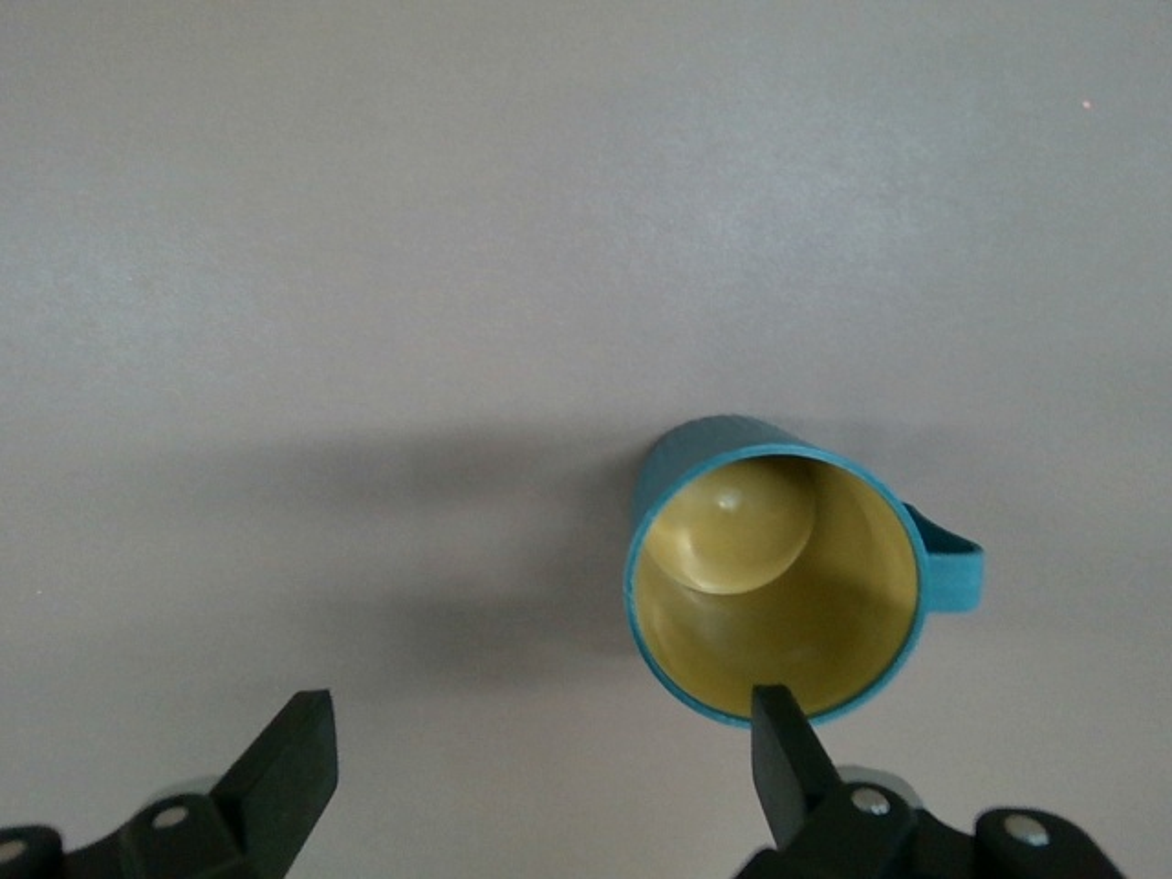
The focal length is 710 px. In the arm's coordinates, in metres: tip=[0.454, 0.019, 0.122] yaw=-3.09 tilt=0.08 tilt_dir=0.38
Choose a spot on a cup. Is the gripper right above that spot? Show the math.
Cup: pixel (779, 566)
Going straight down, the gripper lands at: (582, 546)
Offset right in the image ≈ 0.079 m
Offset up in the image ≈ -0.007 m
Image right, in the arm's axes = (cos(yaw), sin(yaw)) = (cos(-3.09), sin(-3.09)) = (-0.999, -0.052)
Image up, in the arm's axes = (-sin(yaw), cos(yaw)) = (0.052, -0.999)
Move = offset right · image right + offset up · image up = 0.079 · (-0.999, -0.052) + (-0.007) · (0.052, -0.999) = (-0.079, 0.003) m
New position = tip + move = (0.454, 0.019) + (-0.079, 0.003) = (0.375, 0.022) m
Length of the move = √((-0.079)² + 0.003²) = 0.079 m
Lined up (within 0.02 m)? 0.079 ≥ 0.02, so no
